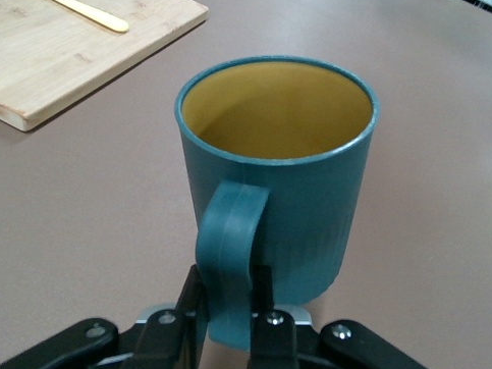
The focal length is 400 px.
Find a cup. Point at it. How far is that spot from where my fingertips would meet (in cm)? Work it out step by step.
Where the fingertips would meet: at (229, 288), depth ≈ 16.4 cm
Cup: at (277, 128), depth ≈ 20.4 cm
Forward = object depth − fingertip depth = 20.4 − 16.4 = 4.0 cm
Right of the fingertips ≈ 2.2 cm
Down from the fingertips ≈ -6.7 cm
Straight-line distance = √(forward² + right² + down²) = √(4.0² + 2.2² + (-6.7)²) = 8.1 cm
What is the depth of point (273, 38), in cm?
58.9
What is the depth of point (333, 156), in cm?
12.9
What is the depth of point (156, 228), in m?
0.279
